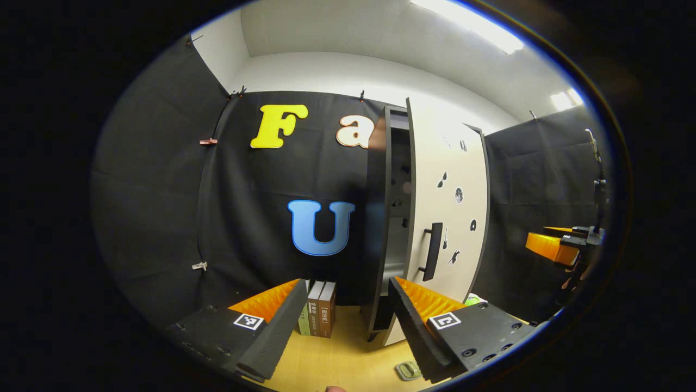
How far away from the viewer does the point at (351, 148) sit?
89.3 centimetres.

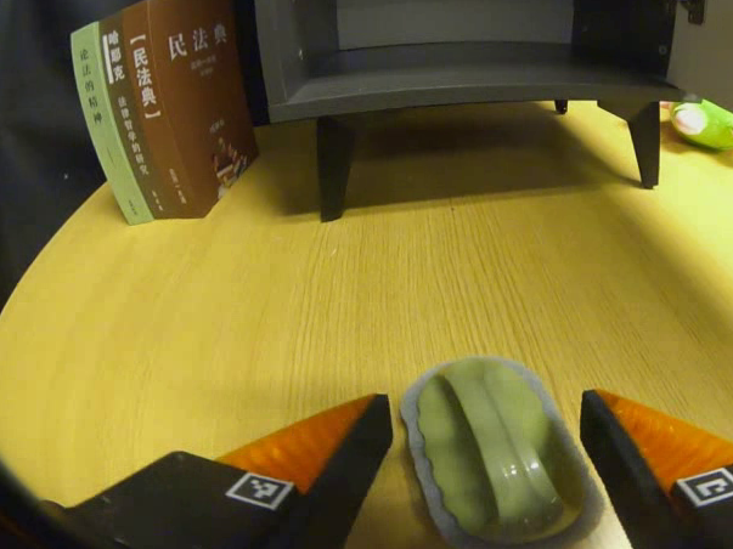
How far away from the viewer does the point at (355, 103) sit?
25.9 centimetres.

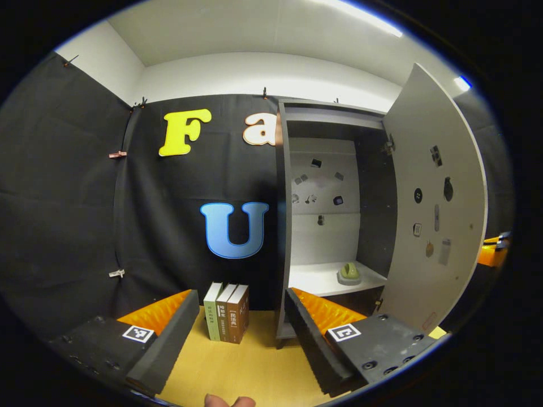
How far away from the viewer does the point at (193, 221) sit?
82.7 centimetres.

